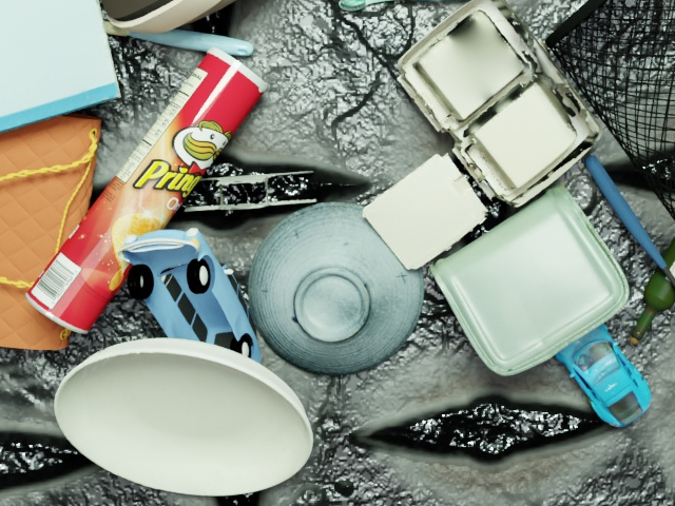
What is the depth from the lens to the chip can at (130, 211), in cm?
69.1
